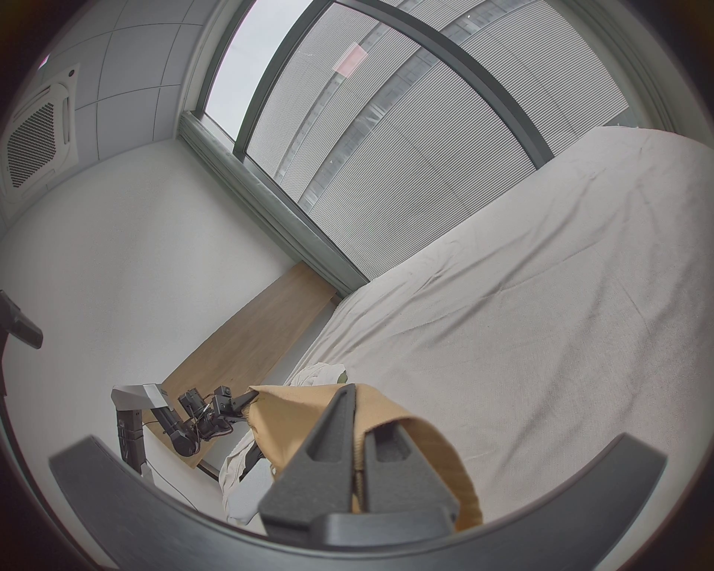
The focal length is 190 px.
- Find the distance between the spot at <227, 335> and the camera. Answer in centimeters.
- Roughly 96.3 cm.
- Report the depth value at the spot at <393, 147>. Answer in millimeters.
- Looks like 932 mm.
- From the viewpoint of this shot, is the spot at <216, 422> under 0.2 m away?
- No.
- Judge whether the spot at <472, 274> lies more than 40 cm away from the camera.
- Yes.
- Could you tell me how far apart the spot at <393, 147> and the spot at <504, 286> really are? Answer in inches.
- It comes to 38.6 in.
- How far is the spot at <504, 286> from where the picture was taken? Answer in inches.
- It's 13.9 in away.
